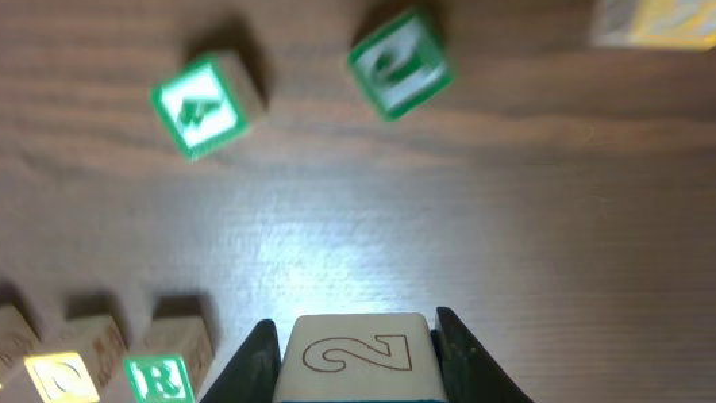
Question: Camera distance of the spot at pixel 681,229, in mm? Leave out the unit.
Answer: 209

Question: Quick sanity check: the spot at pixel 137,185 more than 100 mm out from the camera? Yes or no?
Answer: yes

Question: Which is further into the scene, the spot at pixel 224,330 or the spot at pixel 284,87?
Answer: spot at pixel 224,330

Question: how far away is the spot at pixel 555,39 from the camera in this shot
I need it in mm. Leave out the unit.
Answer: 181

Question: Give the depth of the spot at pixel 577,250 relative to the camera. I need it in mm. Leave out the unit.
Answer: 213

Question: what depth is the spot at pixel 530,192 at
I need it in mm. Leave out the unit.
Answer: 204

